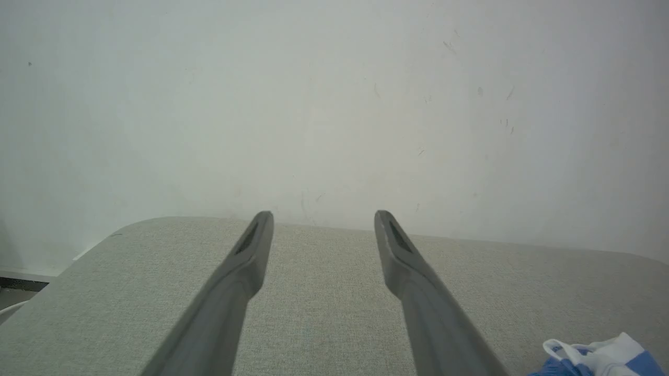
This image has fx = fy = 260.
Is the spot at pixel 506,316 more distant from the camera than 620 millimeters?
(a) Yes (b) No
(b)
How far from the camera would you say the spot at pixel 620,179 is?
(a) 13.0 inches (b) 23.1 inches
(b)
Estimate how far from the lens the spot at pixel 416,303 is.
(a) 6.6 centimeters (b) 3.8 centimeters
(a)
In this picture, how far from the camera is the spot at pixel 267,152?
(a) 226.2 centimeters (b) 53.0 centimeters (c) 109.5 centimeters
(b)
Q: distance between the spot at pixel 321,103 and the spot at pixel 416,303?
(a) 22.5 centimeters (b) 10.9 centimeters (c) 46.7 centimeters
(c)
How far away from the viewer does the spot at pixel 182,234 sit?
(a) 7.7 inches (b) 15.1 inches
(b)
